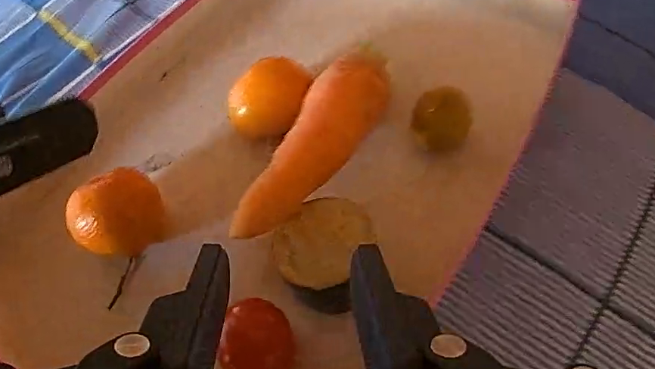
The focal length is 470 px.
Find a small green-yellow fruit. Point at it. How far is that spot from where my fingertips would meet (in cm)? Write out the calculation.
Where the fingertips would meet: at (292, 261), depth ≈ 12.9 cm
Small green-yellow fruit: at (440, 119), depth ≈ 18.3 cm
Forward = object depth - fingertip depth = 18.3 - 12.9 = 5.4 cm
Right of the fingertips ≈ 6.1 cm
Down from the fingertips ≈ -4.2 cm
Straight-line distance = √(forward² + right² + down²) = √(5.4² + 6.1² + (-4.2)²) = 9.2 cm
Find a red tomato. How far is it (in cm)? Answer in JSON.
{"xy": [256, 342], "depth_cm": 13.7}
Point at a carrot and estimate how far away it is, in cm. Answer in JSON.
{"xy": [314, 141], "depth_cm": 16.5}
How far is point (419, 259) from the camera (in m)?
0.167
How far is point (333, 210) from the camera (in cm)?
15.7
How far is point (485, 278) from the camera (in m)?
0.157
